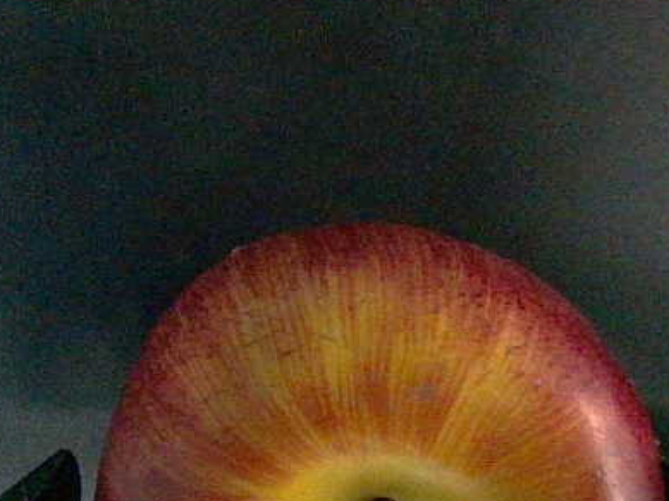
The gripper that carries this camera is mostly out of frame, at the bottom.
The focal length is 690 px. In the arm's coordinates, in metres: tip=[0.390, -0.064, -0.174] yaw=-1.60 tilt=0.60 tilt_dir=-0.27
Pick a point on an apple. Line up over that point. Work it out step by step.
Apple: pixel (382, 491)
Spot straight below the gripper: (358, 480)
Gap right in the image ≈ -0.002 m
Gap up in the image ≈ 0.002 m
Image right, in the arm's axes = (cos(yaw), sin(yaw)) = (cos(-1.60), sin(-1.60)) = (-0.029, -1.000)
Image up, in the arm's axes = (-sin(yaw), cos(yaw)) = (1.000, -0.029)
Move = gap right * image right + gap up * image up = -0.002 * (-0.029, -1.000) + 0.002 * (1.000, -0.029) = (0.002, 0.002) m
Goal = tip + move = (0.390, -0.064) + (0.002, 0.002) = (0.392, -0.062) m
Distance to move = sqrt(0.002^2 + 0.002^2) = 0.003 m
Already lined up (within 0.02 m)? 0.003 < 0.02, so yes
